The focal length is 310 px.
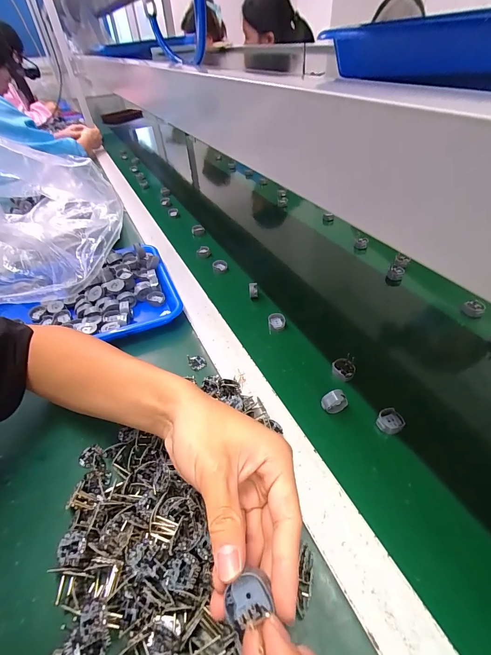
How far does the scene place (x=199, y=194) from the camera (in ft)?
5.010

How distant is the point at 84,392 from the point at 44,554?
5.62 inches

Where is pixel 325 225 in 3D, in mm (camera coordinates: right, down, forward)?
(196, -249, 757)

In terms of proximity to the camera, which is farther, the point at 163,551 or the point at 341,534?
the point at 341,534

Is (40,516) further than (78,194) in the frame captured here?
No

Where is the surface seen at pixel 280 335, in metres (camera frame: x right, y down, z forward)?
(0.053, 0.013, 0.478)

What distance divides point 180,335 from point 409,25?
1.325ft

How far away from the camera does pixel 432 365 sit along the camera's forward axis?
3.244 ft

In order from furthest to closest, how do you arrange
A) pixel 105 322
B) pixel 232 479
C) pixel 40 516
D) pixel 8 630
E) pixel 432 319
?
pixel 432 319
pixel 105 322
pixel 40 516
pixel 8 630
pixel 232 479

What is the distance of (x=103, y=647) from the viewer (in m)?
0.228

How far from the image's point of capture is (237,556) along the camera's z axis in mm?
170

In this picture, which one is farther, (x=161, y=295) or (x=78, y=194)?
(x=78, y=194)

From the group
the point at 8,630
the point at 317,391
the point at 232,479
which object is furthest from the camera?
the point at 317,391

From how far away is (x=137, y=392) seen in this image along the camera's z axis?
0.268 metres

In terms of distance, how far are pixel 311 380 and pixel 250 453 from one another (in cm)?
21.9

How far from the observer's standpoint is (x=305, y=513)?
0.288 meters

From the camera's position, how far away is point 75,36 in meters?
1.211

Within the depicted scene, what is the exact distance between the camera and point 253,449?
20.5cm

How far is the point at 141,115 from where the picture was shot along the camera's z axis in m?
1.799

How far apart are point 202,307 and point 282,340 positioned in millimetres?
143

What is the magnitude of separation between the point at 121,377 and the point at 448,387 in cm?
99.7

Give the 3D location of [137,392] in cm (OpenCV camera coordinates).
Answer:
(-9.3, 5.6, 26.8)

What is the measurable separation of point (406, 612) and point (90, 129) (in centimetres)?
157.2
